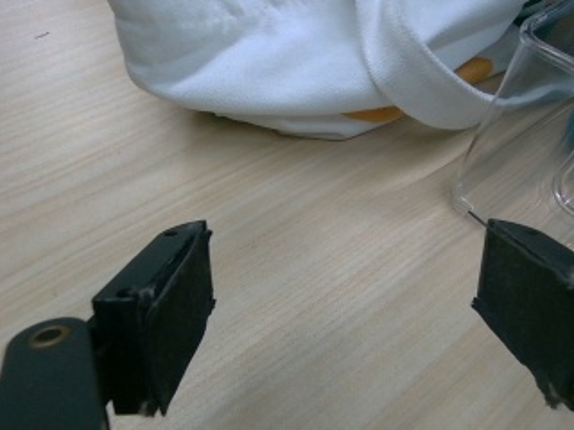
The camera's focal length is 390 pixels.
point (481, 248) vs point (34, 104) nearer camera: point (481, 248)
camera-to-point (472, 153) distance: 148 millimetres
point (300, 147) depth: 194 millimetres
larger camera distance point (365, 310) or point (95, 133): point (95, 133)
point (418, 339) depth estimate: 136 millimetres
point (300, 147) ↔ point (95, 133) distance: 103 millimetres
